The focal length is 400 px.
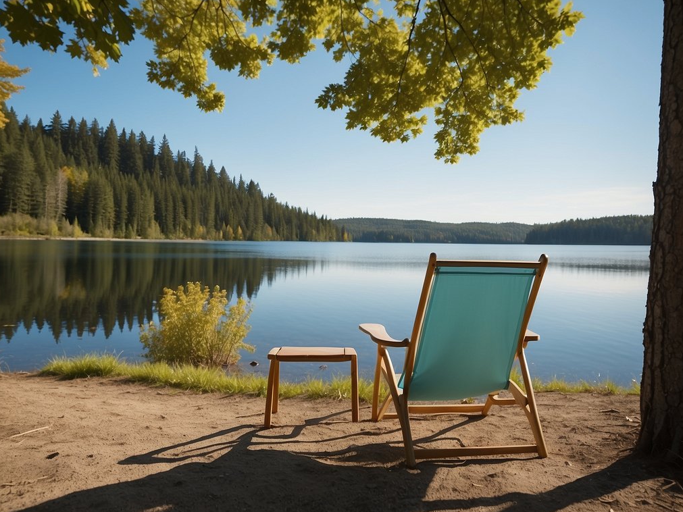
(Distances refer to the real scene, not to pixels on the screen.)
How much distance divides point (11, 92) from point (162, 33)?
8623mm

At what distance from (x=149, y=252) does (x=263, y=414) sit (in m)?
33.9

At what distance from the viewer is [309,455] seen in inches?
93.9

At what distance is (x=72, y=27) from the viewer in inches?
120

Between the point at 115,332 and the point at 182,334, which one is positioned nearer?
the point at 182,334

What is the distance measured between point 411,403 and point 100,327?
851cm

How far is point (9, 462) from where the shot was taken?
6.33 ft

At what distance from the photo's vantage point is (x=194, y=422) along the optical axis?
302 cm

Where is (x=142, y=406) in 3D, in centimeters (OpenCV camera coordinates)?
(-178, 135, 341)

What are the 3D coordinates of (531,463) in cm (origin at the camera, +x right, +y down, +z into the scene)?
(108, 120, 234)

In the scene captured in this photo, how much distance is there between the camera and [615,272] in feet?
86.4

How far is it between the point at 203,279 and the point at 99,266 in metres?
7.07

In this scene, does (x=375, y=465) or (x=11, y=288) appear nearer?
(x=375, y=465)

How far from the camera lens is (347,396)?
3875 mm

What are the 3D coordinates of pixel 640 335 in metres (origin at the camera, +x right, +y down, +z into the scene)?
(7.50, 2.01, 10.48)

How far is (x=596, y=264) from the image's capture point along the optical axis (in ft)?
111

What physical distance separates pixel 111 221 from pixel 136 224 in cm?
462

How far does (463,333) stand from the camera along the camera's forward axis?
250 cm

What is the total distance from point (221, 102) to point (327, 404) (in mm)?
3820

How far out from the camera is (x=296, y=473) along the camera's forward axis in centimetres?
207

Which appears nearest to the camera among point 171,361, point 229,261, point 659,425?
point 659,425

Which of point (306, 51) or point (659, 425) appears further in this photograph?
point (306, 51)

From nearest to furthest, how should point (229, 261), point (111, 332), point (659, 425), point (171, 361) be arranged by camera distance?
point (659, 425) < point (171, 361) < point (111, 332) < point (229, 261)
